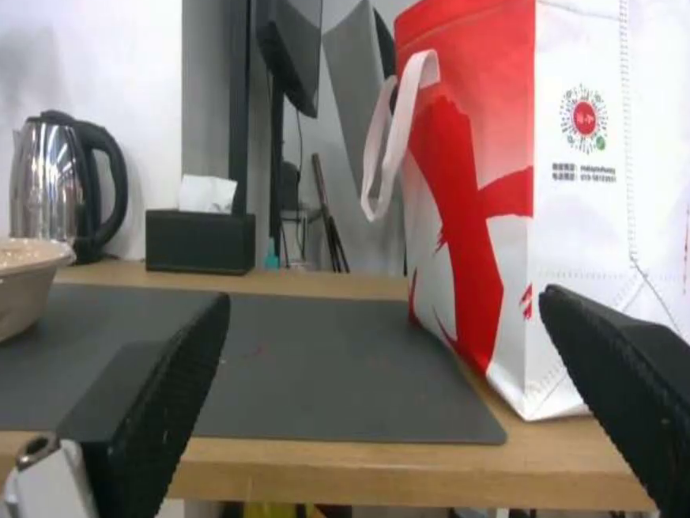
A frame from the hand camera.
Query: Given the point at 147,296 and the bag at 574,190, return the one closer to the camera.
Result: bag at 574,190
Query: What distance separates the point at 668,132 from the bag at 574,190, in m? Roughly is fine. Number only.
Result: 0.09
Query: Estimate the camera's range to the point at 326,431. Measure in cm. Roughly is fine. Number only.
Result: 30
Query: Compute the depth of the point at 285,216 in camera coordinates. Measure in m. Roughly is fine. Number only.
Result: 2.05
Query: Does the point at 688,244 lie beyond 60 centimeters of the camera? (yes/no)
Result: no
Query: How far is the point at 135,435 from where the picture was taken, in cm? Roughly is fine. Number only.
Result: 8
